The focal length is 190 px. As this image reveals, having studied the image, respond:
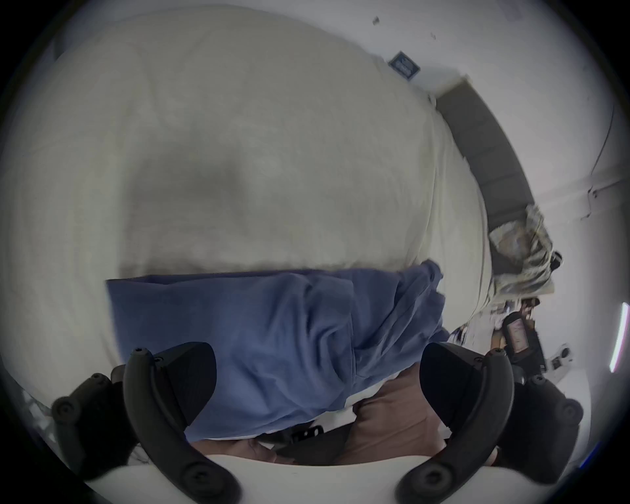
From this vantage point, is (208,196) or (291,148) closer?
(208,196)

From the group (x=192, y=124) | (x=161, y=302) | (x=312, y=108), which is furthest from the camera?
(x=312, y=108)

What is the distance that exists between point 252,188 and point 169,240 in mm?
94

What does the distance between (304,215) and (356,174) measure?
0.115m

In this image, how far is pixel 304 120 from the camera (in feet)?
0.718

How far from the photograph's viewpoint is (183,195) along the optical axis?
0.457 feet

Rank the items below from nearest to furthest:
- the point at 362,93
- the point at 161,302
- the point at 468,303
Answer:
the point at 161,302 < the point at 362,93 < the point at 468,303

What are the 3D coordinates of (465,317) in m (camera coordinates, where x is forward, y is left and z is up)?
(0.428, -0.456, -0.197)

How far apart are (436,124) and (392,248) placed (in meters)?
0.722

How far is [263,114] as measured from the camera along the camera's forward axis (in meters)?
0.189

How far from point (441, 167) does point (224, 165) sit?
0.567 metres

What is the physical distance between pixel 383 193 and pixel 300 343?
9.68 inches

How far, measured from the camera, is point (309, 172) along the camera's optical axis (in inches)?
8.31

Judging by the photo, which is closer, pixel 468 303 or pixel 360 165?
pixel 360 165

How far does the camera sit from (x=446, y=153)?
495 mm

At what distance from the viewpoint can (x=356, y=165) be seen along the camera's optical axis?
0.254 meters

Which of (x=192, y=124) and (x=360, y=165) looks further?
(x=360, y=165)

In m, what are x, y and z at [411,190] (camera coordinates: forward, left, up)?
(0.323, -0.189, 0.122)

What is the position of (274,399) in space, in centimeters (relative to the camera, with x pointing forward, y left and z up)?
(14.3, 3.9, -14.3)

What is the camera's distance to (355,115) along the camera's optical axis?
0.279 meters

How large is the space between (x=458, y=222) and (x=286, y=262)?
20.52 inches

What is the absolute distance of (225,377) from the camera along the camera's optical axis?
12.6 cm

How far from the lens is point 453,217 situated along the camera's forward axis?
42.3cm
